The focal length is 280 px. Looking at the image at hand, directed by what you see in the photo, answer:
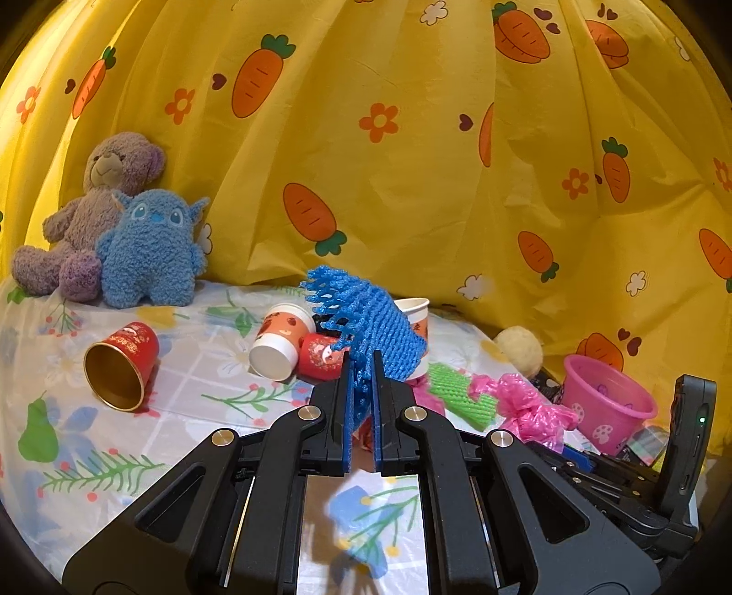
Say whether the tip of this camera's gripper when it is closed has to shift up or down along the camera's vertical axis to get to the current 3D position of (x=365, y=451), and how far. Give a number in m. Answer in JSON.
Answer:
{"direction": "down", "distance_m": 0.120}

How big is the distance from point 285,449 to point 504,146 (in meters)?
0.70

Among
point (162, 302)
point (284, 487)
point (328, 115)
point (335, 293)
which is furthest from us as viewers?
point (328, 115)

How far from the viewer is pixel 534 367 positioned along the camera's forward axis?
1.728ft

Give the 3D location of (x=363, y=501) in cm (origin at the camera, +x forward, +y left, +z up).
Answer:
(18.4, -0.1, -17.4)

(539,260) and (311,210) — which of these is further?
(539,260)

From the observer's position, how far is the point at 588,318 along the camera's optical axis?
0.56 metres

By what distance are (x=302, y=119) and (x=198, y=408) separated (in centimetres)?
47.2

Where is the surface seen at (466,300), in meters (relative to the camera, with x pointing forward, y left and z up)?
(0.562, -0.221, -0.019)

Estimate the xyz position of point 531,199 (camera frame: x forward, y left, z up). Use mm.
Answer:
(561, -412, 225)

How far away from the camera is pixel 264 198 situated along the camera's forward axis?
0.41m

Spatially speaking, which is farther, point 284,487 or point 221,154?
point 221,154

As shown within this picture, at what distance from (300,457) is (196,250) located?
0.44m

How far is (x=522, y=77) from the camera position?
1.400 feet

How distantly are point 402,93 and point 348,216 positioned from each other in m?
0.27

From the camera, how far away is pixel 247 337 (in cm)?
36.6

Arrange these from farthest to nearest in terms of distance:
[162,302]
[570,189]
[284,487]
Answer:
[570,189], [162,302], [284,487]

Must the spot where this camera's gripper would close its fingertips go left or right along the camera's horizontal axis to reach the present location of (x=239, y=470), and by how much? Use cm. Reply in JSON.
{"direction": "left", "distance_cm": 3.3}

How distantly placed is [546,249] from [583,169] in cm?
23.9

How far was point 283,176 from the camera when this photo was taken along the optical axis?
1.507 ft

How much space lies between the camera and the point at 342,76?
1.364 feet

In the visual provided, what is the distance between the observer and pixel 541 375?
0.62 meters

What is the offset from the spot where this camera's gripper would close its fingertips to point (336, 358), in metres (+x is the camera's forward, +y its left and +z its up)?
(0.169, 0.028, -0.038)

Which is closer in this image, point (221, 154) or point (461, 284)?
point (221, 154)

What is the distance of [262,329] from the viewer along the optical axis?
31.2 centimetres

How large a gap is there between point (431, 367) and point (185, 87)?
2.345 feet

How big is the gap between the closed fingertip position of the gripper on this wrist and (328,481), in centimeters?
14.6
